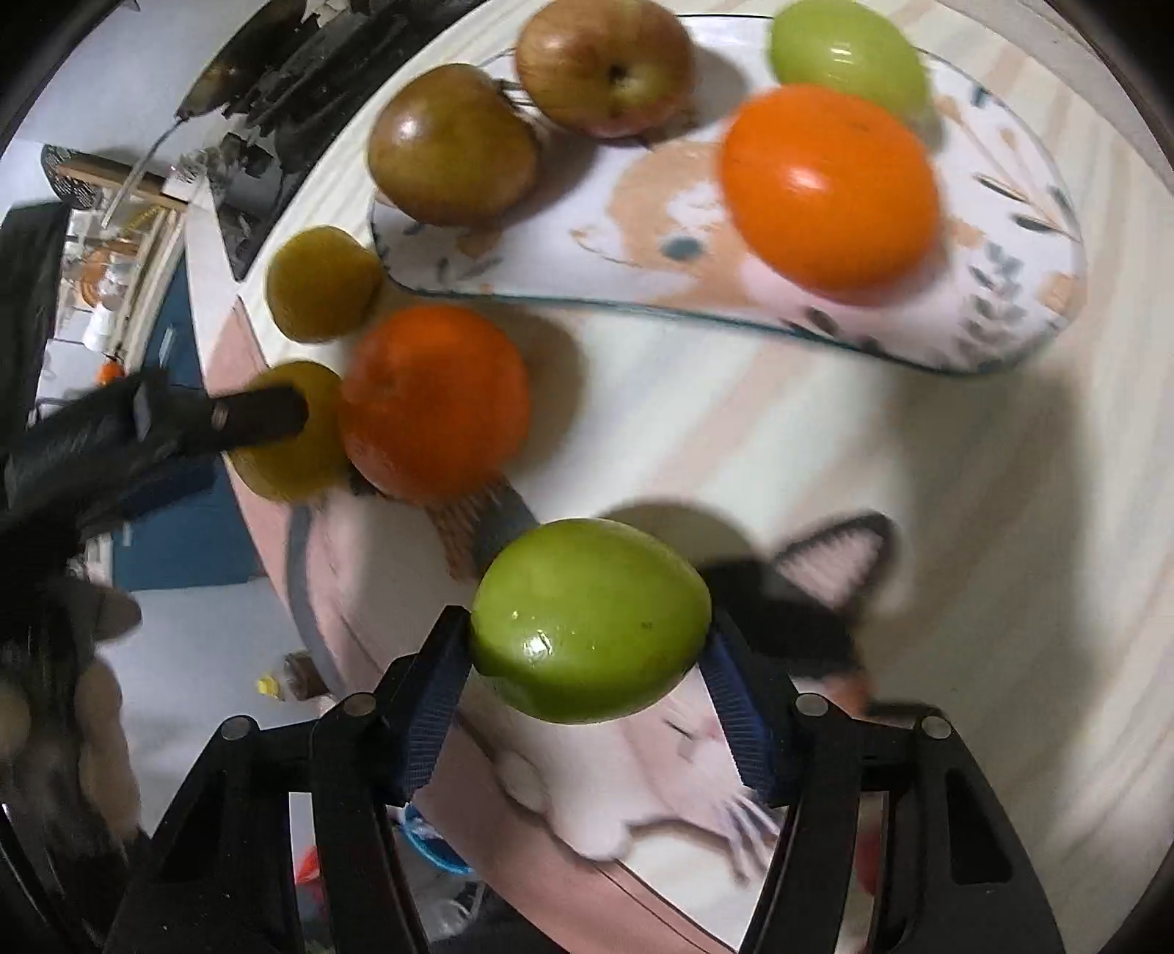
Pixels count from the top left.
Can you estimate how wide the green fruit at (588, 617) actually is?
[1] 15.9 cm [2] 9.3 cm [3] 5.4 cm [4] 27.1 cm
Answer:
[3]
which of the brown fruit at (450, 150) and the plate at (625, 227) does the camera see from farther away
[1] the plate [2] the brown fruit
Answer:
[1]
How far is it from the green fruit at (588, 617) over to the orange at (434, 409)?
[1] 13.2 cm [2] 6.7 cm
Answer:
[2]
